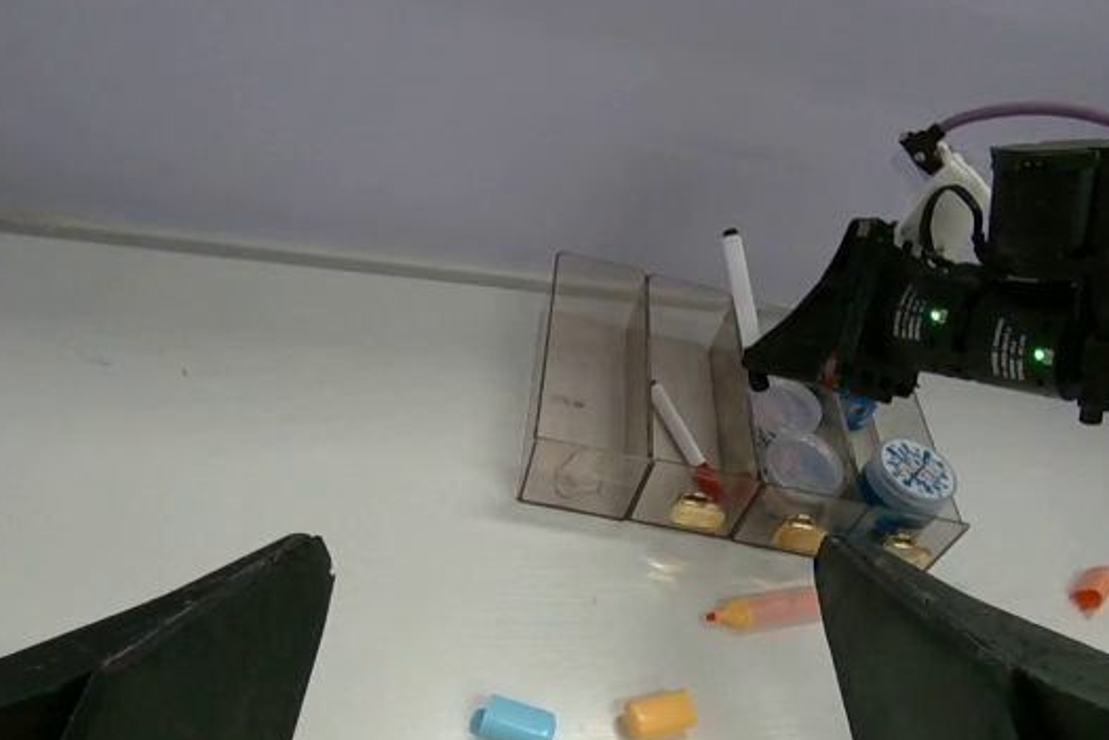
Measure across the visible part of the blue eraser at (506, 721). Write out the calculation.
Actual size ≈ 4.4 cm
Endpoints: (476, 712), (552, 736)
Size in pixels = sqrt((552 - 476)^2 + (736 - 712)^2) = 80 px
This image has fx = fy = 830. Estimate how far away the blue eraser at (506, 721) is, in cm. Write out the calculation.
Depth = focal length * actual size / size in pixels = 830 * 4.4 / 80 = 45.7 cm
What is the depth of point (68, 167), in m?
0.627
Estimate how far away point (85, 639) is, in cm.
9.5
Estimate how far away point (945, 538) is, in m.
0.597
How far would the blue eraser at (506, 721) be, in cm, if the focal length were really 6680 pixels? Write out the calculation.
Depth = focal length * actual size / size in pixels = 6680 * 4.4 / 80 = 367.4 cm
